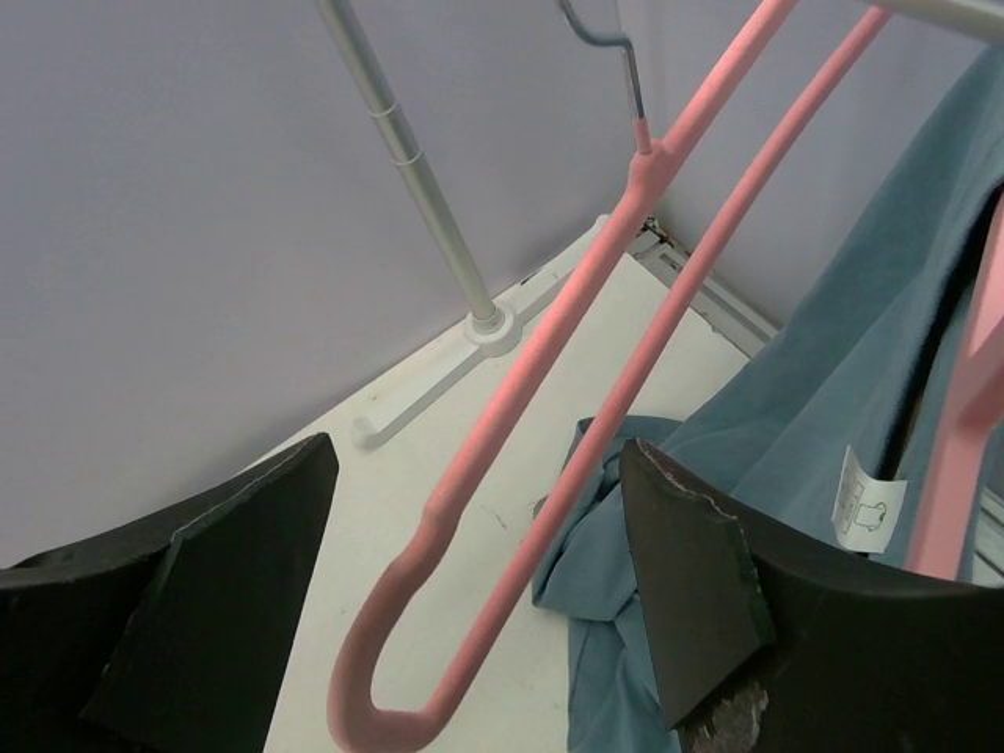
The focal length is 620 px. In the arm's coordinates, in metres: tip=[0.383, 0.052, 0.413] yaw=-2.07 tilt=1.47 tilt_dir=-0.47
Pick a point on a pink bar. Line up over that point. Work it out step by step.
Pink bar: at (974, 403)
Going straight down, the gripper lands at: (663, 679)
Error right in the image ~ 0.108 m
Error up in the image ~ 0.000 m
Image right, in the arm's axes = (cos(yaw), sin(yaw)) = (cos(-2.07), sin(-2.07)) = (-0.479, -0.878)
Image up, in the arm's axes = (-sin(yaw), cos(yaw)) = (0.878, -0.479)
Move = error right * image right + error up * image up = 0.108 * (-0.479, -0.878) + 0.000 * (0.878, -0.479) = (-0.052, -0.095) m
Goal = tip + move = (0.383, 0.052) + (-0.052, -0.095) = (0.331, -0.043) m
Length of the move = sqrt((-0.052)**2 + (-0.095)**2) = 0.108 m
Already lined up (within 0.02 m)? 0.108 >= 0.02, so no
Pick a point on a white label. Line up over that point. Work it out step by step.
White label: at (866, 510)
Going straight down, the gripper lands at: (663, 679)
Error right in the image ~ 0.098 m
Error up in the image ~ 0.002 m
Image right, in the arm's axes = (cos(yaw), sin(yaw)) = (cos(-2.07), sin(-2.07)) = (-0.479, -0.878)
Image up, in the arm's axes = (-sin(yaw), cos(yaw)) = (0.878, -0.479)
Move = error right * image right + error up * image up = 0.098 * (-0.479, -0.878) + 0.002 * (0.878, -0.479) = (-0.045, -0.087) m
Goal = tip + move = (0.383, 0.052) + (-0.045, -0.087) = (0.338, -0.035) m
Length of the move = sqrt((-0.045)**2 + (-0.087)**2) = 0.098 m
Already lined up (within 0.02 m)? 0.098 >= 0.02, so no
